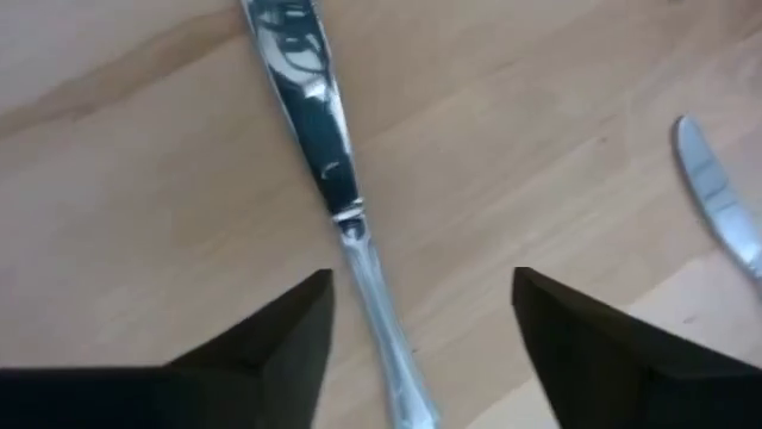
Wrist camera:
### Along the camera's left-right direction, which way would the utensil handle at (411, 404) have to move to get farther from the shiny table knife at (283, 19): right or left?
right

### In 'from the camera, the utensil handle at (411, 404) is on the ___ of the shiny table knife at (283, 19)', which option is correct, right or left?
right

